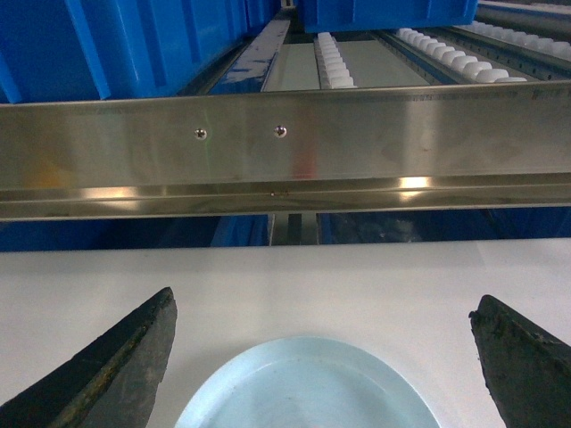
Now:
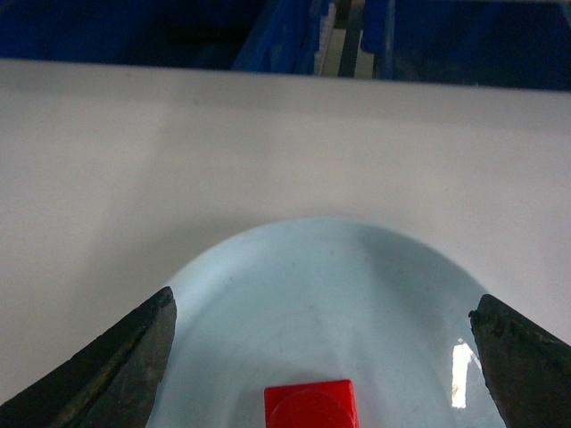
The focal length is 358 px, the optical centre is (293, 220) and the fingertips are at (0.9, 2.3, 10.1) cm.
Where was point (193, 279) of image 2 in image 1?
[209, 391]
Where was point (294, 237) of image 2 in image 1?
[273, 352]
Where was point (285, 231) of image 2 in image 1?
[267, 349]
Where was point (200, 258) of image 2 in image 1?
[213, 374]
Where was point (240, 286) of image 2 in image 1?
[241, 392]
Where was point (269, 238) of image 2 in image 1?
[257, 355]
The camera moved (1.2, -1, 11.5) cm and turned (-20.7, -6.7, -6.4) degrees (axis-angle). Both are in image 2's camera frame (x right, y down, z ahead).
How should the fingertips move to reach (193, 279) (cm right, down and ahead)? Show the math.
Match in image 1: (209, 391)
Lens distortion: small
With the camera's turn undone = (209, 391) rotated by (20.7, 6.7, 6.4) degrees = (248, 242)
Shift in x = 248 − 193 = 55 px
Pixels from centre = 248 − 293 = -45 px
Depth = (focal length × move right − pixels from centre × move ahead) / shift = (358 × 1.2 − (-45) × 11.5) / 55 = (429.6 − (-517.5)) / 55 = 947.1 / 55 = 17.2 cm
Right of the camera = (x − centre x) × depth / focal length = (193 − 293) × 17.2 / 358 = -4.8 cm
Down from the camera = (y − centre y) × depth / focal length = (279 − 220) × 17.2 / 358 = 2.8 cm
From the fingertips = (right, down, depth) − fingertips = (-4.8, 2.8, 17.2) − (0.9, 2.3, 10.1) = (-5.7, 0.5, 7.1) cm
Is that point where the fingertips would close? no
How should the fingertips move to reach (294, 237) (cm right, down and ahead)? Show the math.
Match in image 1: (273, 352)
Lens distortion: small, but the parallax is too slight for a reliable depth
Estimated depth ≈ 17.9 cm
Right of the camera = (x − centre x) × depth / focal length = (294 − 293) × 17.9 / 358 = 0.0 cm
Down from the camera = (y − centre y) × depth / focal length = (237 − 220) × 17.9 / 358 = 0.8 cm
From the fingertips = (right, down, depth) − fingertips = (0.0, 0.8, 17.9) − (0.9, 2.3, 10.1) = (-0.9, -1.5, 7.8) cm
Is that point where the fingertips would close? no
